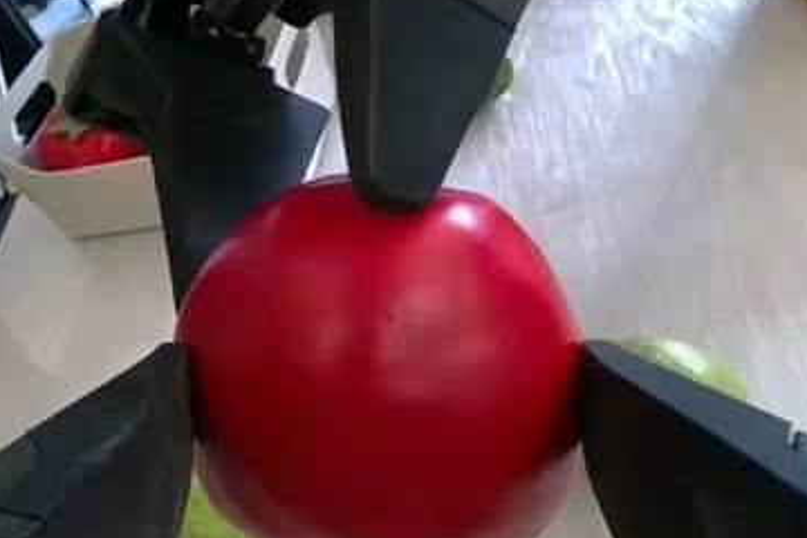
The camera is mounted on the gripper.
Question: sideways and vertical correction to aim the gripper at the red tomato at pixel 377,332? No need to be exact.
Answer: Left by 4 millimeters, up by 12 millimeters.

